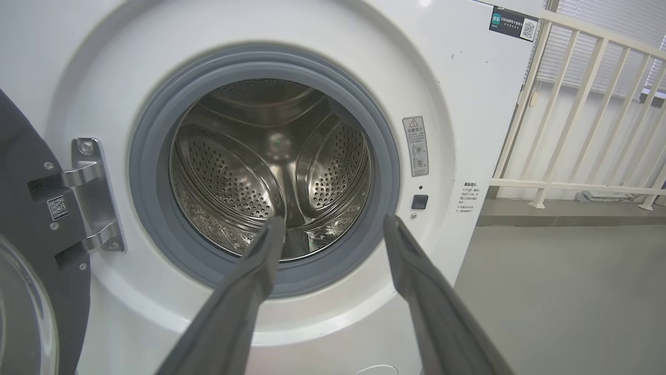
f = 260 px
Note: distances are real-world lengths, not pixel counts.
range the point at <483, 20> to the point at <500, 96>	8.1cm
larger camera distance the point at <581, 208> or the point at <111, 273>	The point at <581, 208>
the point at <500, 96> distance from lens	28.0cm
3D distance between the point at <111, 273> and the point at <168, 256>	8.2cm
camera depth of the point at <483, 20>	24.6cm
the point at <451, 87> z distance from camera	27.7cm
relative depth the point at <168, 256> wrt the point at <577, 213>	-101.0cm
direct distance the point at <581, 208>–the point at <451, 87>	168.8cm
